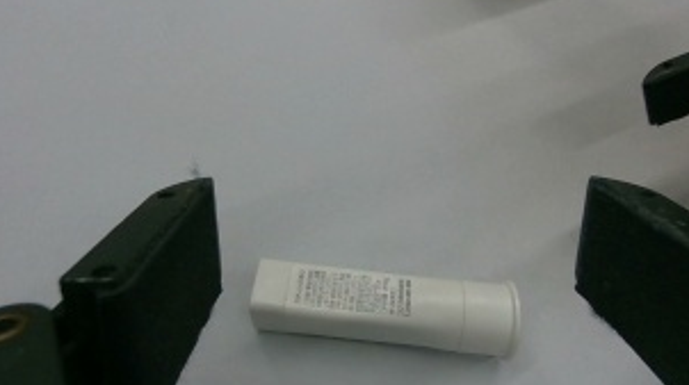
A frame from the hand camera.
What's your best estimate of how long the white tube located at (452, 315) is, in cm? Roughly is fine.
Lengthwise, the white tube located at (452, 315) comes in at around 9cm.
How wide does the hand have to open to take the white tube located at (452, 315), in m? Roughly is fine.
The real-world width of the white tube located at (452, 315) is close to 0.02m.
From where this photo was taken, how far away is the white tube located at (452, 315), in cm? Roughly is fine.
The white tube located at (452, 315) has a depth from the camera of 16cm.
